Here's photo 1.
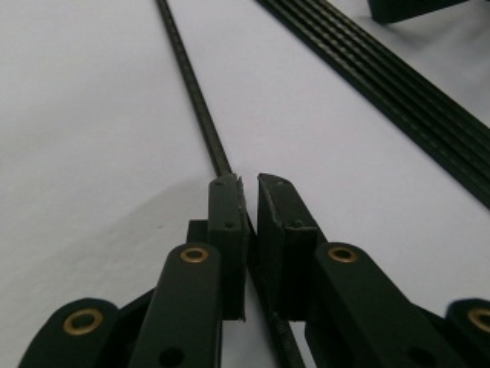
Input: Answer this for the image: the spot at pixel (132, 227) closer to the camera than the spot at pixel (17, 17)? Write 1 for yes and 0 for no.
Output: 1
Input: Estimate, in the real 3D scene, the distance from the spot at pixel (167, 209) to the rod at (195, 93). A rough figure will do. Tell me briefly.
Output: 49 millimetres
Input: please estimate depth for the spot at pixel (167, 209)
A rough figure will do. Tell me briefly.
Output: I'd estimate 111 millimetres.
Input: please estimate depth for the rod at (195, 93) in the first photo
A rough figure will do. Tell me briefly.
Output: That's 130 millimetres.
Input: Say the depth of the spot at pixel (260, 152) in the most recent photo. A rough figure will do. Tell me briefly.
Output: Roughly 127 millimetres from the viewpoint.
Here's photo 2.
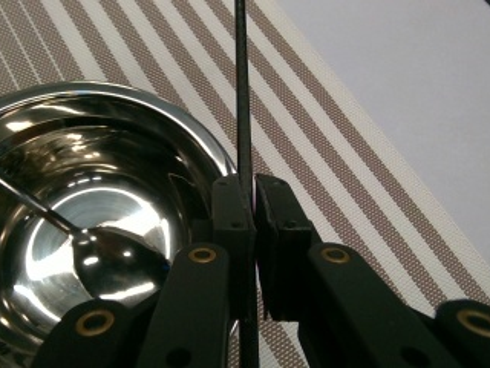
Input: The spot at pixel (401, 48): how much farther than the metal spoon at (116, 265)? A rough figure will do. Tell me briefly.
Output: 115 millimetres.
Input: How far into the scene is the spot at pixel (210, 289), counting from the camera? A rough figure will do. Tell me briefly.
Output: Depth: 60 millimetres.
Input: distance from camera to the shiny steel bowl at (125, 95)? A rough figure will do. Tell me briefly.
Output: The depth is 143 millimetres.
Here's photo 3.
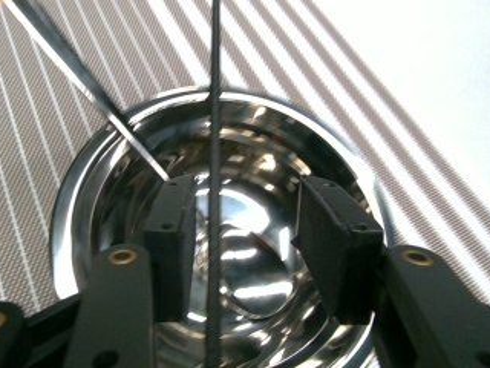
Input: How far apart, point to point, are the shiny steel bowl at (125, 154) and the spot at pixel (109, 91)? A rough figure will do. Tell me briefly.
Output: They're about 89 millimetres apart.
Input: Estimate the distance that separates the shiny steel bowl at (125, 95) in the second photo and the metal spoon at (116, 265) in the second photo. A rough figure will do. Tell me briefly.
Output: 76 millimetres
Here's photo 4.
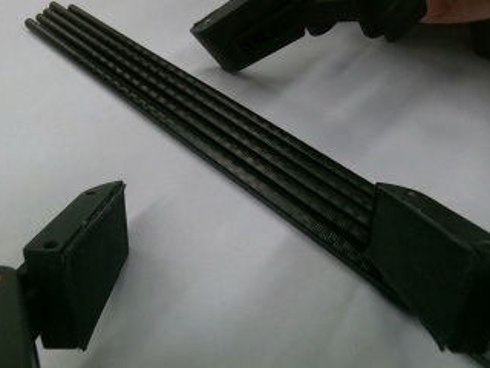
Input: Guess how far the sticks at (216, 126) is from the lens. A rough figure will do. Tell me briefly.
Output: It's 126 millimetres away.
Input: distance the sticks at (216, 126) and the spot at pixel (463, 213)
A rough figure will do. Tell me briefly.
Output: The distance is about 95 millimetres.
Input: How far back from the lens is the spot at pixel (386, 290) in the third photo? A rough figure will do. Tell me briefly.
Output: I'd estimate 73 millimetres.
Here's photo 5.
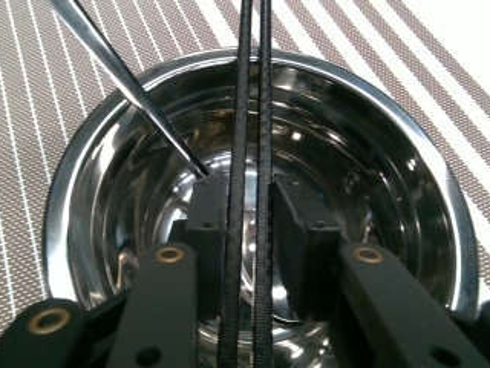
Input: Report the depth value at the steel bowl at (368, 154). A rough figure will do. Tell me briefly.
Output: I'd say 140 millimetres.
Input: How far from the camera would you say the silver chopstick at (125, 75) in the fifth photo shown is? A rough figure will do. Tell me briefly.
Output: Estimated at 117 millimetres.
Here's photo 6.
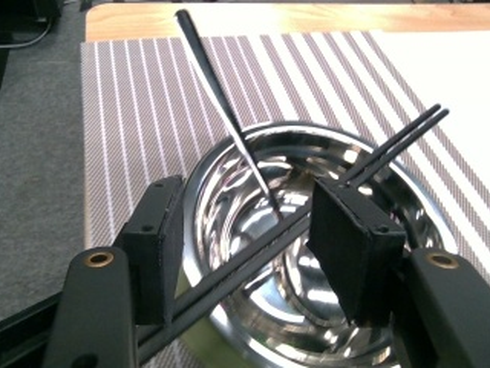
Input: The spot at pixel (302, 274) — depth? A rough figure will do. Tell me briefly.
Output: It's 182 millimetres away.
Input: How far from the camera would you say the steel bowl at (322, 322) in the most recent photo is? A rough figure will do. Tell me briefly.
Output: Close to 176 millimetres.
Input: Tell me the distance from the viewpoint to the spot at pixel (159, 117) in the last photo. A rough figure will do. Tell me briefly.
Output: Approximately 251 millimetres.
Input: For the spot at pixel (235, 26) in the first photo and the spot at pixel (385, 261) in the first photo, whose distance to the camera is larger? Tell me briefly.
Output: That's the spot at pixel (235, 26) in the first photo.
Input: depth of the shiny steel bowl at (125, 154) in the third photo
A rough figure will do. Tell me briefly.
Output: I'd estimate 143 millimetres.
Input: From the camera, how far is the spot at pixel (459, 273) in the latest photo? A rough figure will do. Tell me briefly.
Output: Roughly 67 millimetres from the viewpoint.
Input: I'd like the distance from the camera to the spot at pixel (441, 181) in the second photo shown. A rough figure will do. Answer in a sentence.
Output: The camera is 225 millimetres from the spot at pixel (441, 181) in the second photo shown.
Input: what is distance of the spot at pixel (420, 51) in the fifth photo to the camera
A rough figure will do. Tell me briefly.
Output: I'd say 221 millimetres.
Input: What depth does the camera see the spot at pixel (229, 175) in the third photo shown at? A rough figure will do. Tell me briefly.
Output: It's 186 millimetres away.
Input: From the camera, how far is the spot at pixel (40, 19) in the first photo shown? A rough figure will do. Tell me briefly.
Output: Roughly 129 millimetres from the viewpoint.
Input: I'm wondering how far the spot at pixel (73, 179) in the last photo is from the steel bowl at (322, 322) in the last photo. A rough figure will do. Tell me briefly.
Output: About 947 millimetres.
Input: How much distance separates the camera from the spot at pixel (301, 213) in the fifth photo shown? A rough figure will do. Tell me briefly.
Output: Depth: 79 millimetres.
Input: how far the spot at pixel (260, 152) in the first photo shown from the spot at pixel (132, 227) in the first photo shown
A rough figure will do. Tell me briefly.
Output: It comes to 54 millimetres.
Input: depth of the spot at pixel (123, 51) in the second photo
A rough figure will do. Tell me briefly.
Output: Looks like 212 millimetres.
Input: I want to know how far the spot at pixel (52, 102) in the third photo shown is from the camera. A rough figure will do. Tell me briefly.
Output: About 198 millimetres from the camera.
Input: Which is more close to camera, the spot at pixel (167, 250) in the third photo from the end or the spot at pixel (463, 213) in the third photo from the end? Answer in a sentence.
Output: The spot at pixel (167, 250) in the third photo from the end is in front.
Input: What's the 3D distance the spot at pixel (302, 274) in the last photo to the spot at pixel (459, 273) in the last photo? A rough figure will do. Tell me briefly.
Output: 121 millimetres
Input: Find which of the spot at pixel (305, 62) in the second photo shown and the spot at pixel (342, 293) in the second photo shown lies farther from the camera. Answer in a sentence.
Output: The spot at pixel (305, 62) in the second photo shown is the farther one.
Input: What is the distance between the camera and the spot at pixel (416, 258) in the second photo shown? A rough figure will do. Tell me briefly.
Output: That's 201 millimetres.
